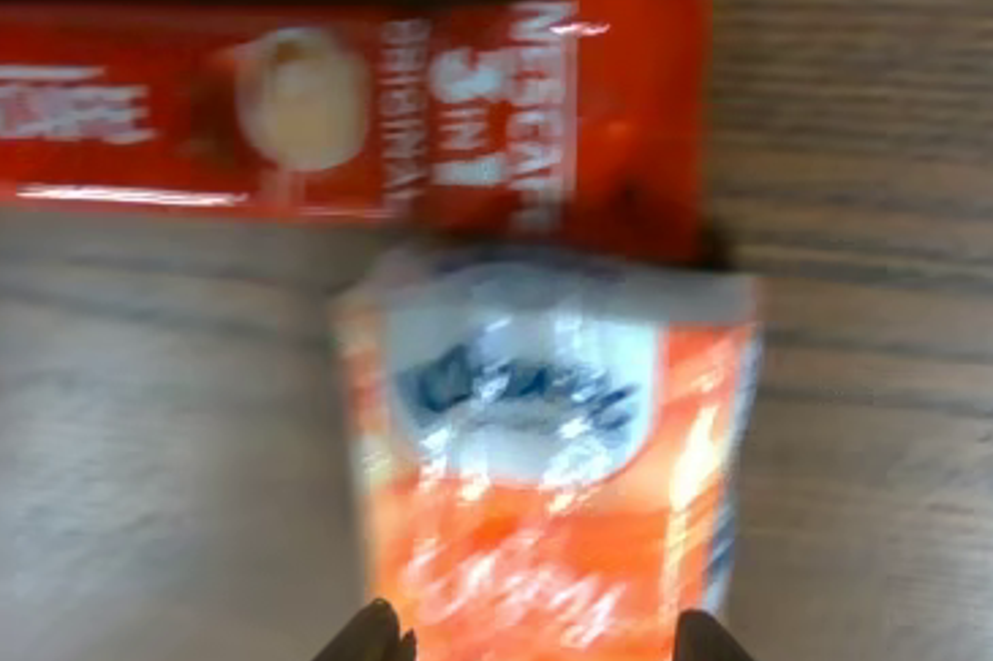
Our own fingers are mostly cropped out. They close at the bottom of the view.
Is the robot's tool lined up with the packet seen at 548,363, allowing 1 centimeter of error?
no
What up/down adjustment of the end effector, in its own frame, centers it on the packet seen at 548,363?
2.2 centimeters up
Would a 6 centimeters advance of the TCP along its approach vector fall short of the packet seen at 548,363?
no
